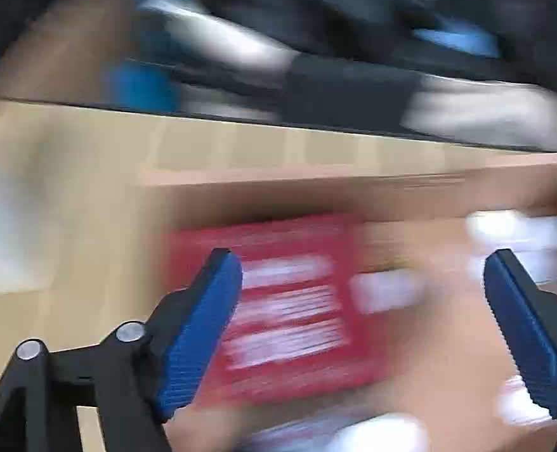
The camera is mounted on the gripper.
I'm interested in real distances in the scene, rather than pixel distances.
Going straight from pixel column 382, row 258 to pixel column 505, row 423 covers 146 millimeters.
Taking depth into account, pixel column 181, row 187 and pixel column 251, row 364 are 101 millimeters apart.
In this image, the depth of pixel column 181, row 187 is roughly 211 millimeters.
The depth of pixel column 505, row 423 is 204 millimeters.
Seen from the camera, pixel column 382, row 258 lies at a depth of 258 millimeters.
